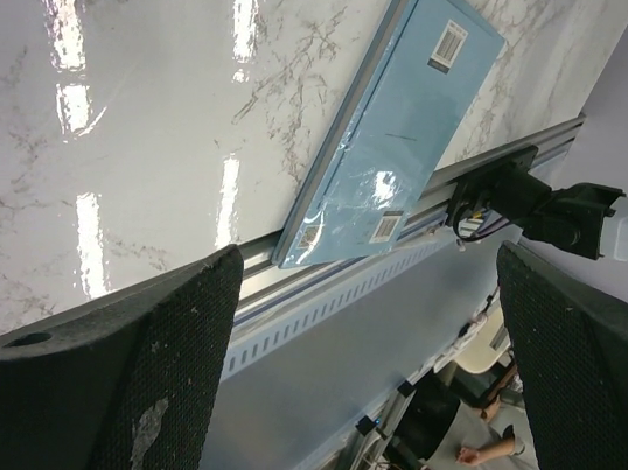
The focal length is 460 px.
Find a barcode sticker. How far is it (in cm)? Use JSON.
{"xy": [386, 225], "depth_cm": 40.3}
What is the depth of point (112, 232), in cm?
21.6
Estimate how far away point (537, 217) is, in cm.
52.0
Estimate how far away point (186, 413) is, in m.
0.104
